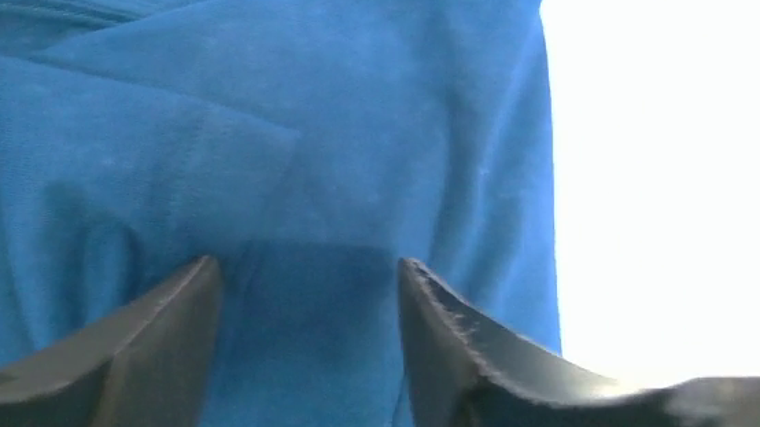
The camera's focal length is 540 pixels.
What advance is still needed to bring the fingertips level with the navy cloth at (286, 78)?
0.039 m
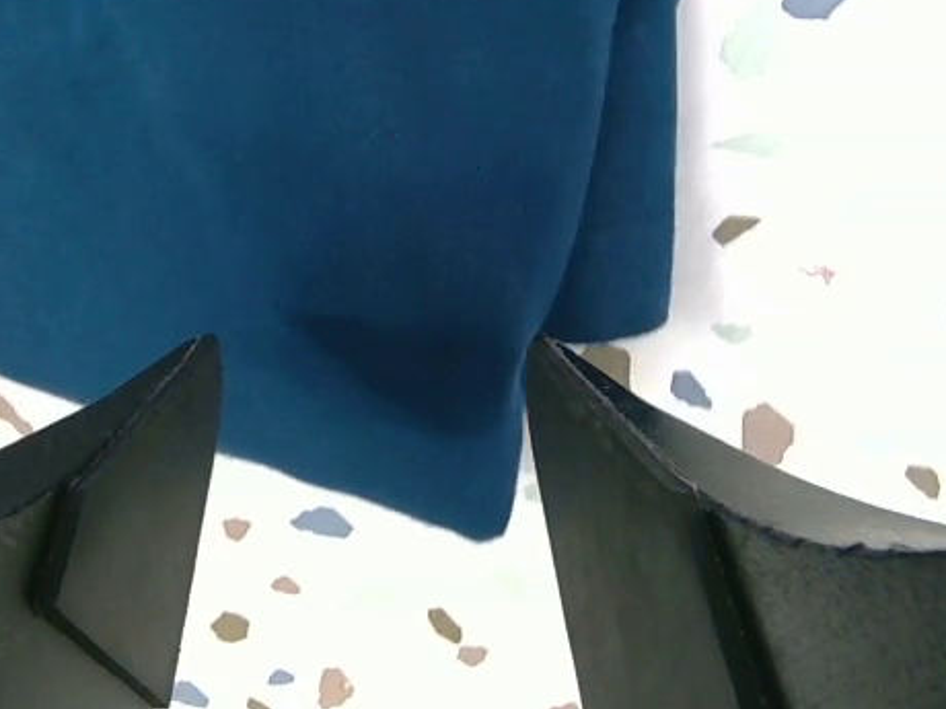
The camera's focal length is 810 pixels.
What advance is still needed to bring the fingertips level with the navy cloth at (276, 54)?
0.043 m
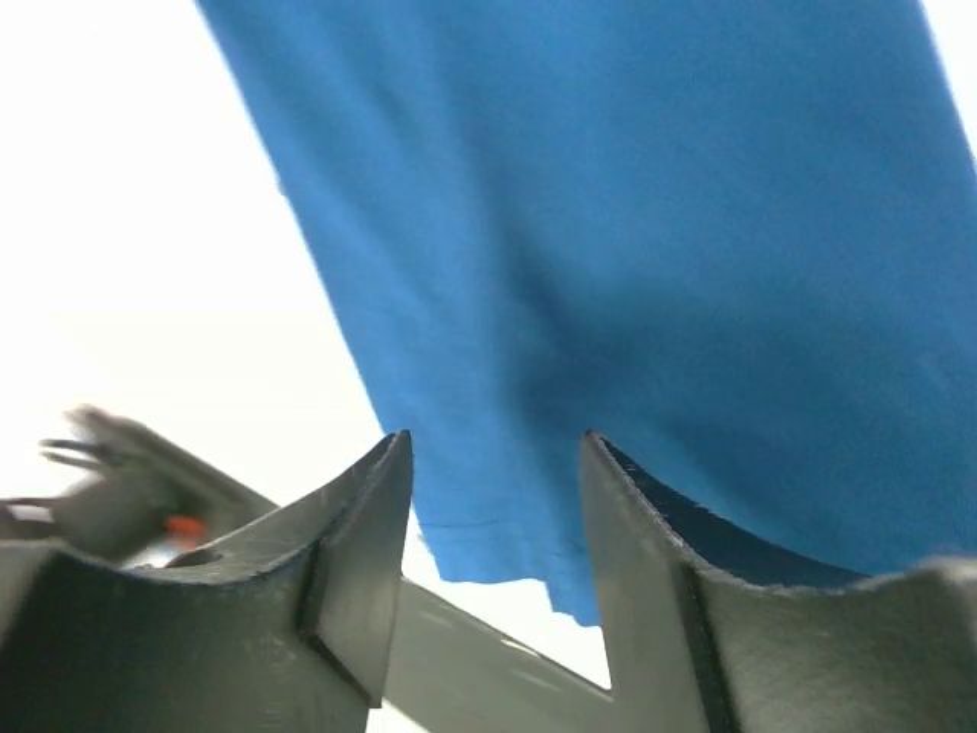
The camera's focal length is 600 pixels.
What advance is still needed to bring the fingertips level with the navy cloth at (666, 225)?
0.034 m
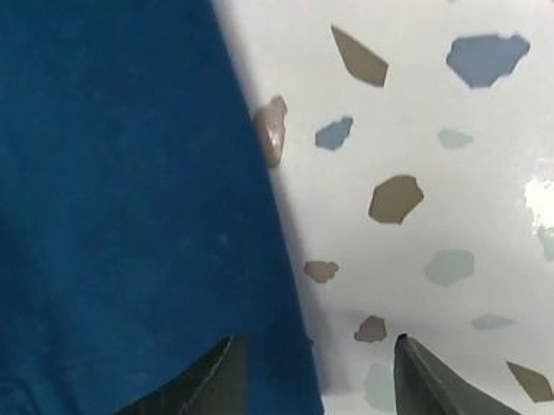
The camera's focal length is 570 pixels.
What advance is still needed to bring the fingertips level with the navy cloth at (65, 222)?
0.041 m
